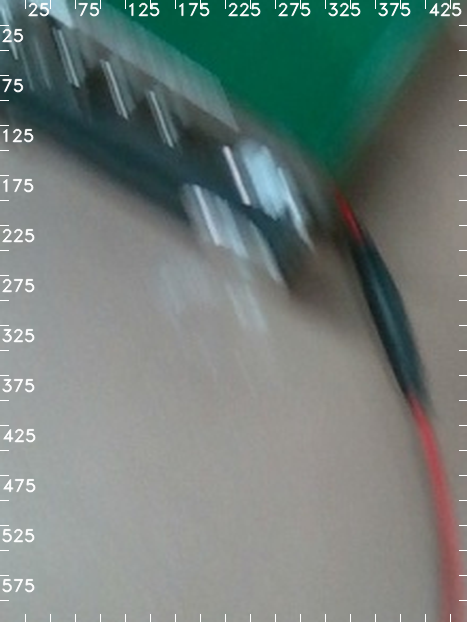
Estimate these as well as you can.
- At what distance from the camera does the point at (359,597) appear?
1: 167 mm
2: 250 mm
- 2: 250 mm
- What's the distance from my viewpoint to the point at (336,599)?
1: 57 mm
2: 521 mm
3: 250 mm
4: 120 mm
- 3: 250 mm
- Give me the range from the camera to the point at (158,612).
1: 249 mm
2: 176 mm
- 1: 249 mm
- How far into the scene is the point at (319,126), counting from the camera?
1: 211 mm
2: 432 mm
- 1: 211 mm
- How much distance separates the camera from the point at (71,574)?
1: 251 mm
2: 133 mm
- 1: 251 mm
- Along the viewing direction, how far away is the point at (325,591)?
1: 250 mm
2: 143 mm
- 1: 250 mm
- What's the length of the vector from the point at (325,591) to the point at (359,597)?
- 11 mm
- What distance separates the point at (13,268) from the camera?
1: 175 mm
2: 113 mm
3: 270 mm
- 3: 270 mm
